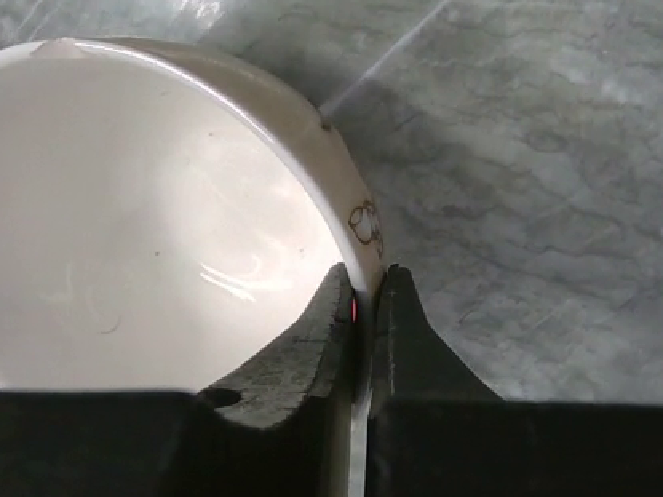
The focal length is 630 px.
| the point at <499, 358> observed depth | 20.0 cm |
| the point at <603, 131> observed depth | 15.8 cm |
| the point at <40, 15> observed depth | 19.7 cm |
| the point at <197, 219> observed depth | 19.2 cm |
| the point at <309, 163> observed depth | 12.2 cm |
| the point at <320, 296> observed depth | 12.2 cm |
